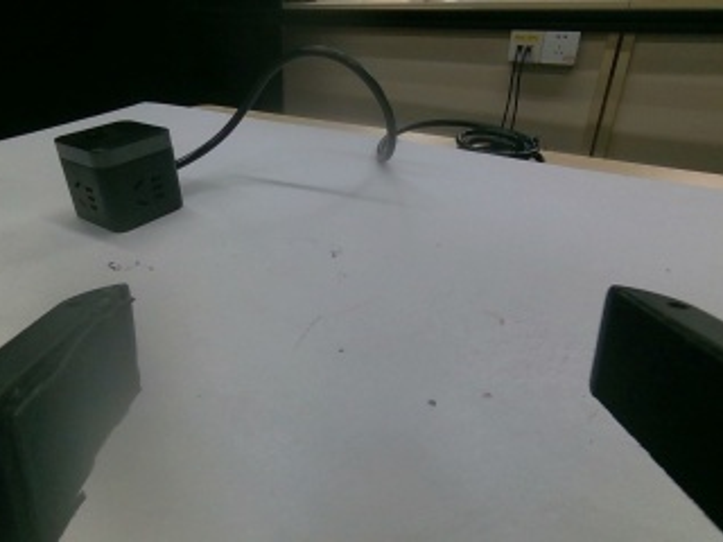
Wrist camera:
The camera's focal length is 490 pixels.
Query: Distance of the cube seen at column 118, row 175 from the lens? Reply in plain English.
Result: The cube seen at column 118, row 175 sits 29.6 centimetres from the camera.
Query: which one closer to camera, the point at column 269, row 475 or the point at column 602, row 53? Reply in plain English.
Result: Of the point at column 602, row 53 and the point at column 269, row 475, the one nearer the lens is the point at column 269, row 475.
Query: How far apart are the point at column 269, row 418 and the cube seen at column 118, row 175 in real space, point to point? Reply in plain English.
Result: A string stretched from the point at column 269, row 418 to the cube seen at column 118, row 175 would measure 20.2 centimetres.
Query: Is the point at column 208, row 470 out past 10 centimetres from the camera?
Result: yes
Query: Depth reading at the point at column 48, row 263? Reply in plain English.
Result: From the viewpoint of this photo, the point at column 48, row 263 is 27.7 centimetres away.
Query: I'd like the distance from the camera to the point at column 288, row 486. Reply in plain English.
Result: The distance from the camera to the point at column 288, row 486 is 15.7 centimetres.
Query: between the point at column 269, row 418 and the point at column 638, row 364 which is further from camera
Reply in plain English.
Result: Of the point at column 269, row 418 and the point at column 638, row 364, the one farther from the camera is the point at column 269, row 418.
